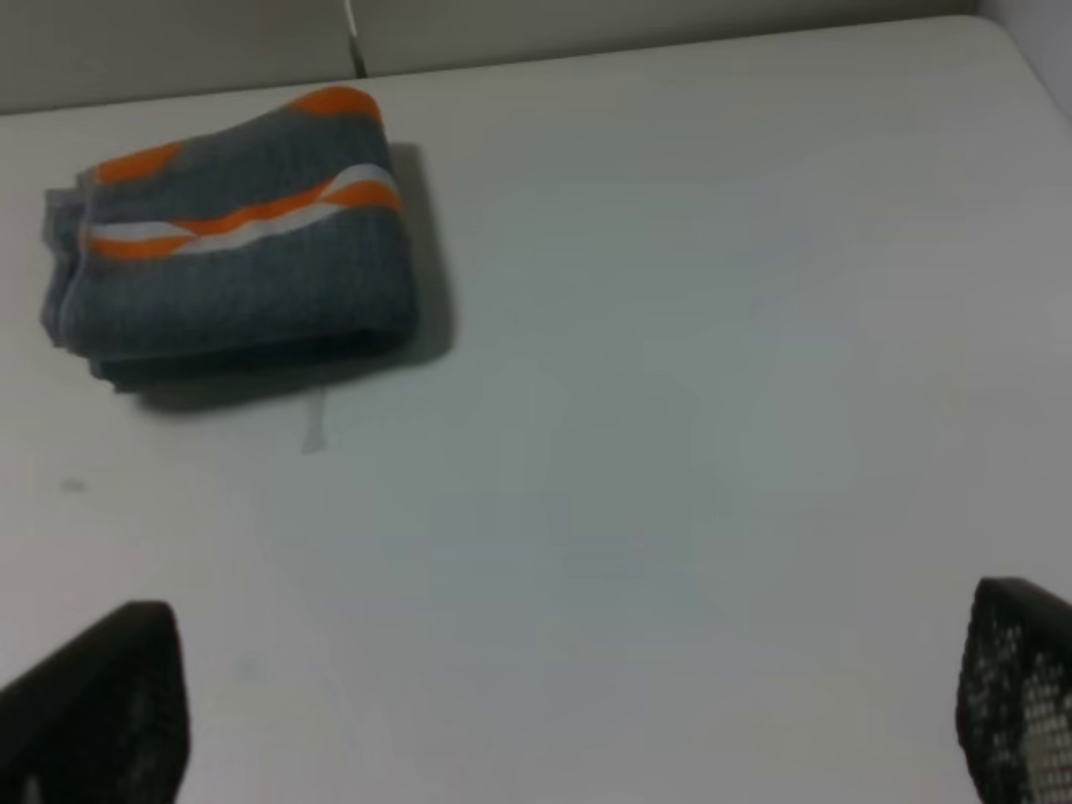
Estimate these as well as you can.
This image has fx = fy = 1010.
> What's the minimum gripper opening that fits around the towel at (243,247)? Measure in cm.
I'd put it at 16.4 cm.
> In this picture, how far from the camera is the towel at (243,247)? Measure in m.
It's 0.505 m away.
